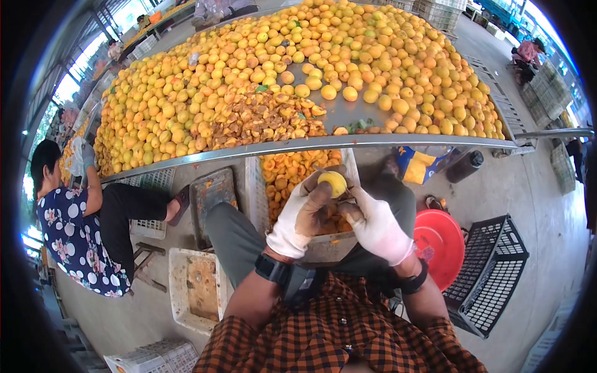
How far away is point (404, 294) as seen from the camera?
0.254m

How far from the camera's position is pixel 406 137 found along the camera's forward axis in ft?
1.435

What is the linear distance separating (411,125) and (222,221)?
559 mm

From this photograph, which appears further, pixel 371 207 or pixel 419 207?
pixel 419 207

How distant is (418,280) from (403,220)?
191 mm

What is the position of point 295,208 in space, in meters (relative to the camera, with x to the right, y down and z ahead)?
(-0.020, 0.032, 0.269)

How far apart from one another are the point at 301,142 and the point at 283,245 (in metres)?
0.247

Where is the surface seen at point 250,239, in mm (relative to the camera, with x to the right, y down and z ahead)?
(-147, 133, 448)

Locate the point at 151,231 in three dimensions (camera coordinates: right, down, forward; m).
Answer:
(-0.893, 0.255, 0.777)

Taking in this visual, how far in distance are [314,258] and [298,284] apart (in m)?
0.567

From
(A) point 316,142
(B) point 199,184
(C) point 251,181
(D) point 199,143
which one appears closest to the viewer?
(A) point 316,142

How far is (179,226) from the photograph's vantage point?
87.4cm

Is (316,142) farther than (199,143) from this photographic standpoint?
No

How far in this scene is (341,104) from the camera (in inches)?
21.20

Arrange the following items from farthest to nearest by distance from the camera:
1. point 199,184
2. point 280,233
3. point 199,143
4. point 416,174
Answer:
point 199,184, point 416,174, point 199,143, point 280,233

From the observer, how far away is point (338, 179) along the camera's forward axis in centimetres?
26.4

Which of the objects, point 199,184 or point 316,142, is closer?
point 316,142

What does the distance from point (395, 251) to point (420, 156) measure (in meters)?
0.612

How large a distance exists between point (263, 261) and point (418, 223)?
801 millimetres

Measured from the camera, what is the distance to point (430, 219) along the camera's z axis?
0.790 meters

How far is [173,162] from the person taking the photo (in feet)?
1.511

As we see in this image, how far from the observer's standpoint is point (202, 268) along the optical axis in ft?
2.631

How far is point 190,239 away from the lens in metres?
0.848
